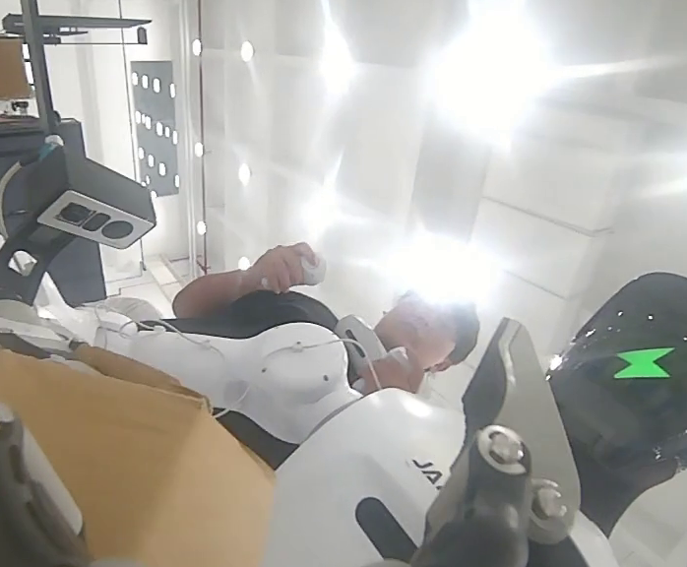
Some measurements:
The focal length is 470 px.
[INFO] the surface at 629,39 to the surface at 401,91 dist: 2.21 m
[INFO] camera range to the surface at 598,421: 0.49 m
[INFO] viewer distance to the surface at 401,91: 5.64 m
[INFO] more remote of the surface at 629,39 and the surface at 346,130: the surface at 346,130
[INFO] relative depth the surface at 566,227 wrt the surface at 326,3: -1.01 m
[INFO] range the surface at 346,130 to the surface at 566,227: 2.78 m
